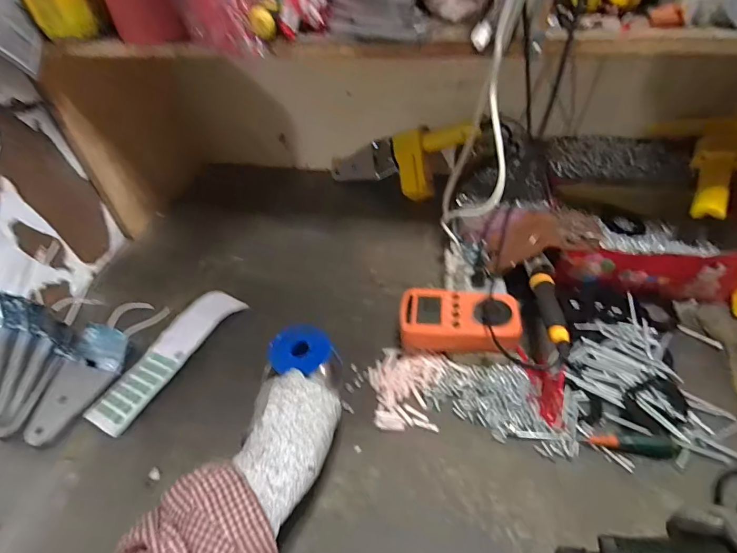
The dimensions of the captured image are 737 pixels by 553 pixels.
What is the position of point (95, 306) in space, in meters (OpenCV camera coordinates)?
(-0.386, 0.042, 0.592)

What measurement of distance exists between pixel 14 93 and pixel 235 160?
1.081 feet

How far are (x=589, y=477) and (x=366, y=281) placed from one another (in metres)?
0.347

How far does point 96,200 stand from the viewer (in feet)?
2.126

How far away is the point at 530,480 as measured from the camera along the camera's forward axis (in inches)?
15.76

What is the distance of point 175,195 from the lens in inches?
29.45

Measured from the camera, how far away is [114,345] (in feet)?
1.718

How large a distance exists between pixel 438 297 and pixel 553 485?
21.6 centimetres

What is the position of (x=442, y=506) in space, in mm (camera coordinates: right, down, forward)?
(68, 210, 382)

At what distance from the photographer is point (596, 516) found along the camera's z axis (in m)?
0.374

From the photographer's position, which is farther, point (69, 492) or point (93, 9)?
point (93, 9)

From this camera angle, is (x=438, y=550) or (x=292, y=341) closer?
(x=438, y=550)

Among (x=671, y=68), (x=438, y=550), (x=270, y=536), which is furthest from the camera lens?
(x=671, y=68)

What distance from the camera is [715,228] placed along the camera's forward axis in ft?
1.828

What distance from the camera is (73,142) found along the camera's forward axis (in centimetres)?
59.0

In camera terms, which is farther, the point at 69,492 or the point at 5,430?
the point at 5,430

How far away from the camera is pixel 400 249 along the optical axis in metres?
0.638

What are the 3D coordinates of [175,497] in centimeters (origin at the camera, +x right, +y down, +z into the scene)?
(-13.4, 15.4, 29.0)

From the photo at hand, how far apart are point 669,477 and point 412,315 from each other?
0.283 m

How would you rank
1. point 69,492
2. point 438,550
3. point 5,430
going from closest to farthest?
1. point 438,550
2. point 69,492
3. point 5,430

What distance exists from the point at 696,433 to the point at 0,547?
2.182ft

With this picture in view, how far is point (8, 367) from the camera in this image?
458 mm

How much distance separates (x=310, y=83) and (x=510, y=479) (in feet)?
2.330
